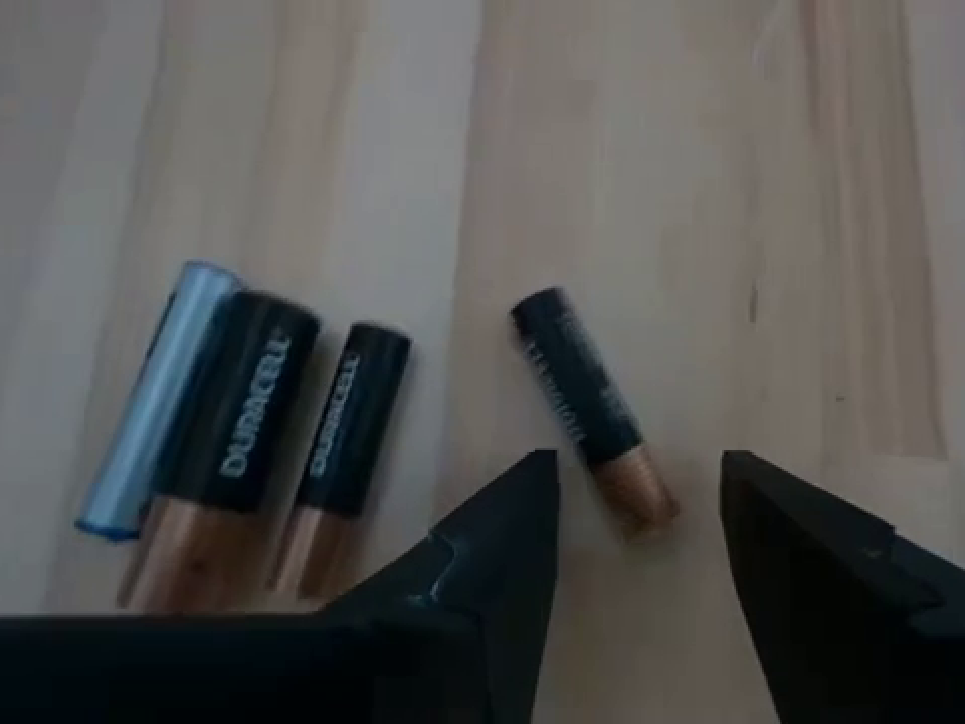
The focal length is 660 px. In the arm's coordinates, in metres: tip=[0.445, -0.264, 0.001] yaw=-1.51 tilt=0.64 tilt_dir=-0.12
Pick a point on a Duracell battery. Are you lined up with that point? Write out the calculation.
Duracell battery: pixel (588, 401)
Where the gripper would land if lowered vertically: (636, 478)
Offset right in the image ≈ -0.008 m
Offset up in the image ≈ 0.012 m
Image right, in the arm's axes = (cos(yaw), sin(yaw)) = (cos(-1.51), sin(-1.51)) = (0.061, -0.998)
Image up, in the arm's axes = (-sin(yaw), cos(yaw)) = (0.998, 0.061)
Move = offset right × image right + offset up × image up = -0.008 × (0.061, -0.998) + 0.012 × (0.998, 0.061) = (0.011, 0.009) m
New position = tip + move = (0.445, -0.264) + (0.011, 0.009) = (0.456, -0.255) m
Distance to move = √(0.011² + 0.009²) = 0.014 m
Lined up (within 0.02 m)? 0.014 < 0.02, so yes
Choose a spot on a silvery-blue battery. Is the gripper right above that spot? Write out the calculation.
Silvery-blue battery: pixel (145, 441)
Where the gripper would land if lowered vertically: (636, 478)
Offset right in the image ≈ -0.076 m
Offset up in the image ≈ 0.004 m
Image right, in the arm's axes = (cos(yaw), sin(yaw)) = (cos(-1.51), sin(-1.51)) = (0.061, -0.998)
Image up, in the arm's axes = (-sin(yaw), cos(yaw)) = (0.998, 0.061)
Move = offset right × image right + offset up × image up = -0.076 × (0.061, -0.998) + 0.004 × (0.998, 0.061) = (-0.001, 0.076) m
New position = tip + move = (0.445, -0.264) + (-0.001, 0.076) = (0.444, -0.188) m
Distance to move = √((-0.001)² + 0.076²) = 0.076 m
Lined up (within 0.02 m)? 0.076 ≥ 0.02, so no
